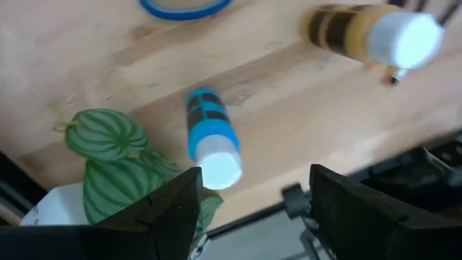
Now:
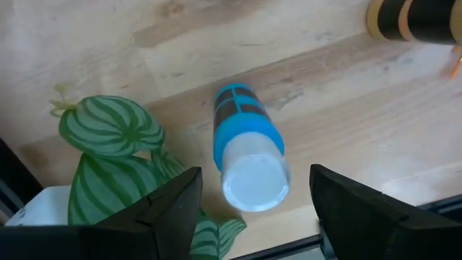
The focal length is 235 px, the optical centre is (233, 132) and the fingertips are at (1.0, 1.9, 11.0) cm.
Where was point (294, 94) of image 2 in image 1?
[251, 93]
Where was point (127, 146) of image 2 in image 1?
[121, 151]
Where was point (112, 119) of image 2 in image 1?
[106, 130]
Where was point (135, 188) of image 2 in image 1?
[131, 181]
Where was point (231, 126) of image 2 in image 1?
[200, 129]
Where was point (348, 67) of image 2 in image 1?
[292, 68]
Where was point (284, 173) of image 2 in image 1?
[238, 162]
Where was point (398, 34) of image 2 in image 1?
[321, 46]
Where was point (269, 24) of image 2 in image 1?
[226, 39]
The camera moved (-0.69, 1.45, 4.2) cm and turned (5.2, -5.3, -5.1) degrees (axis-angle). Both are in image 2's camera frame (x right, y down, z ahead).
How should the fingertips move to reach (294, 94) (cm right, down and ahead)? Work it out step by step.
In image 1: (251, 93)
Lens distortion: small
Corrected for the turn = (251, 93) rotated by (-5.2, 5.3, 5.1) degrees = (275, 117)
Parallax in y = 117 - 94 = 23 px
Pixels from centre = 117 - 132 = -15 px
Depth = (focal length * move down - pixels from centre * move ahead) / parallax = (235 * 1.45 - (-15) * 4.2) / 23 = (340.75 - (-63)) / 23 = 403.75 / 23 = 17.6 cm
Right of the camera = (x - centre x) * depth / focal length = (294 - 233) * 17.6 / 235 = 4.6 cm
Down from the camera = (y - centre y) * depth / focal length = (94 - 132) * 17.6 / 235 = -2.8 cm
From the fingertips = (right, down, depth) - fingertips = (4.6, -2.8, 17.6) - (1.0, 1.9, 11.0) = (3.6, -4.7, 6.6) cm
Would the fingertips close on that exact spot? no
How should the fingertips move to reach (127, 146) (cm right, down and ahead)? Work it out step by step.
In image 1: (121, 151)
Lens distortion: small
Corrected for the turn = (121, 151) rotated by (-5.2, 5.3, 5.1) degrees = (144, 163)
Parallax in x = 144 - 127 = 17 px
Pixels from centre = 144 - 233 = -89 px
Depth = (focal length * move right - pixels from centre * move ahead) / parallax = (235 * (-0.69) - (-89) * 4.2) / 17 = (-162.15 - (-373.8)) / 17 = 211.65 / 17 = 12.5 cm
Right of the camera = (x - centre x) * depth / focal length = (127 - 233) * 12.5 / 235 = -5.6 cm
Down from the camera = (y - centre y) * depth / focal length = (146 - 132) * 12.5 / 235 = 0.7 cm
From the fingertips = (right, down, depth) - fingertips = (-5.6, 0.7, 12.5) - (1.0, 1.9, 11.0) = (-6.6, -1.2, 1.5) cm
Would the fingertips close on that exact spot? no
